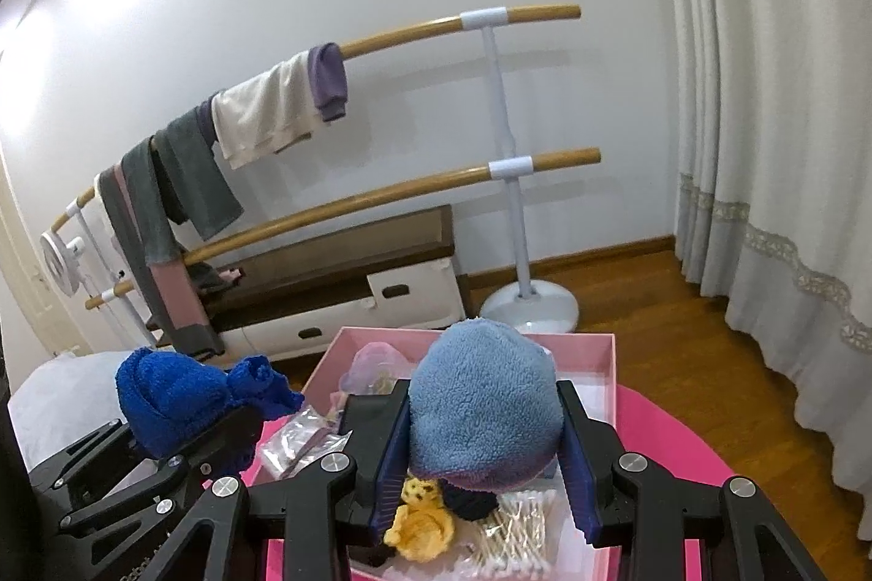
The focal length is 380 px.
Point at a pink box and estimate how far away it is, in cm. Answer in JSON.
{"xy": [583, 358], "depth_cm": 34.8}
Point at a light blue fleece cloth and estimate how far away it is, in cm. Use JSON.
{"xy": [487, 419], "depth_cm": 9.3}
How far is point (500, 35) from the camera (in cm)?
108.6
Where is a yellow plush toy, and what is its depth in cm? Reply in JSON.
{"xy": [423, 529], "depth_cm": 23.6}
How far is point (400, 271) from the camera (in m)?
1.276
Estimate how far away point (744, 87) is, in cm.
77.6
